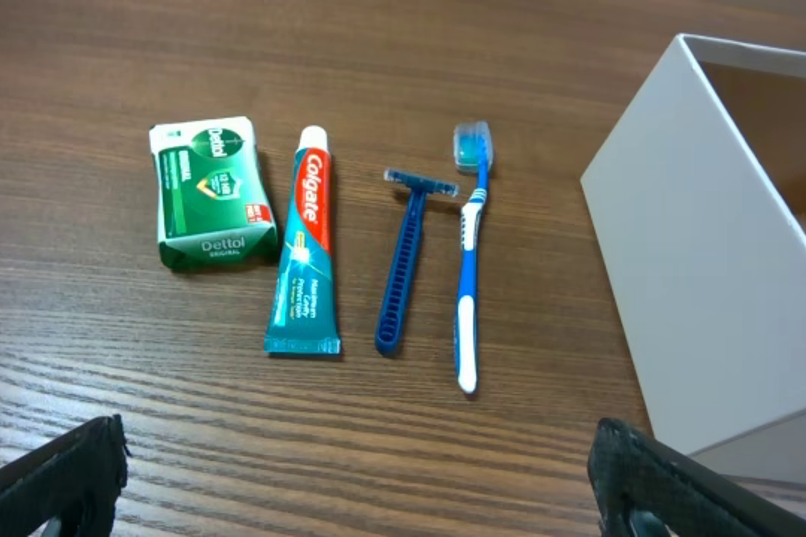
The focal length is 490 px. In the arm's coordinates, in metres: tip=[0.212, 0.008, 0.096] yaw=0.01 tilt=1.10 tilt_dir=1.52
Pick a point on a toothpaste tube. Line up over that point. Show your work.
Toothpaste tube: pixel (302, 330)
Spot straight below the gripper: (324, 530)
Error right in the image ≈ -0.015 m
Error up in the image ≈ 0.081 m
Image right, in the arm's axes = (cos(yaw), sin(yaw)) = (cos(0.01), sin(0.01)) = (1.000, 0.010)
Image up, in the arm's axes = (-sin(yaw), cos(yaw)) = (-0.010, 1.000)
Move = error right × image right + error up × image up = -0.015 × (1.000, 0.010) + 0.081 × (-0.010, 1.000) = (-0.016, 0.081) m
Goal = tip + move = (0.212, 0.008) + (-0.016, 0.081) = (0.196, 0.089) m
Length of the move = √((-0.016)² + 0.081²) = 0.083 m
Lined up to begin with (within 0.02 m)? 0.083 ≥ 0.02, so no
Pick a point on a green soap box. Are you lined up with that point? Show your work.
Green soap box: pixel (215, 215)
Spot straight below the gripper: (324, 530)
Error right in the image ≈ -0.062 m
Error up in the image ≈ 0.131 m
Image right, in the arm's axes = (cos(yaw), sin(yaw)) = (cos(0.01), sin(0.01)) = (1.000, 0.010)
Image up, in the arm's axes = (-sin(yaw), cos(yaw)) = (-0.010, 1.000)
Move = error right × image right + error up × image up = -0.062 × (1.000, 0.010) + 0.131 × (-0.010, 1.000) = (-0.063, 0.130) m
Goal = tip + move = (0.212, 0.008) + (-0.063, 0.130) = (0.149, 0.138) m
Length of the move = √((-0.063)² + 0.130²) = 0.144 m
Lined up (within 0.02 m)? 0.144 ≥ 0.02, so no
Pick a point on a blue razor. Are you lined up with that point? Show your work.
Blue razor: pixel (424, 185)
Spot straight below the gripper: (324, 530)
Error right in the image ≈ 0.048 m
Error up in the image ≈ 0.180 m
Image right, in the arm's axes = (cos(yaw), sin(yaw)) = (cos(0.01), sin(0.01)) = (1.000, 0.010)
Image up, in the arm's axes = (-sin(yaw), cos(yaw)) = (-0.010, 1.000)
Move = error right × image right + error up × image up = 0.048 × (1.000, 0.010) + 0.180 × (-0.010, 1.000) = (0.046, 0.180) m
Goal = tip + move = (0.212, 0.008) + (0.046, 0.180) = (0.258, 0.188) m
Length of the move = √(0.046² + 0.180²) = 0.186 m
Lined up (within 0.02 m)? 0.186 ≥ 0.02, so no
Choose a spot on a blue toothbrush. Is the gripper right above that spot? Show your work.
Blue toothbrush: pixel (470, 136)
Spot straight below the gripper: (324, 530)
Error right in the image ≈ 0.083 m
Error up in the image ≈ 0.233 m
Image right, in the arm's axes = (cos(yaw), sin(yaw)) = (cos(0.01), sin(0.01)) = (1.000, 0.010)
Image up, in the arm's axes = (-sin(yaw), cos(yaw)) = (-0.010, 1.000)
Move = error right × image right + error up × image up = 0.083 × (1.000, 0.010) + 0.233 × (-0.010, 1.000) = (0.081, 0.234) m
Goal = tip + move = (0.212, 0.008) + (0.081, 0.234) = (0.293, 0.242) m
Length of the move = √(0.081² + 0.234²) = 0.248 m
Lined up (within 0.02 m)? 0.248 ≥ 0.02, so no
